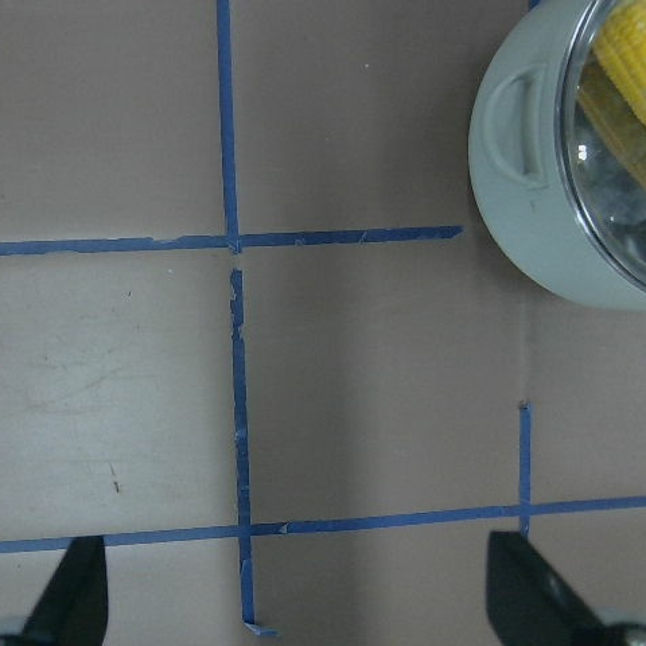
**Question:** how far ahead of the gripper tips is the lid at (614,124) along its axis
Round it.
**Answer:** I'd say 0.32 metres.

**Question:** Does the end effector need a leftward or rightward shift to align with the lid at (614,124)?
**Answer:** right

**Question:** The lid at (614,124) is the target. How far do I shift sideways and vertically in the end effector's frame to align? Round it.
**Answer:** The gripper should go 0.26 metres right and 0.17 metres up.

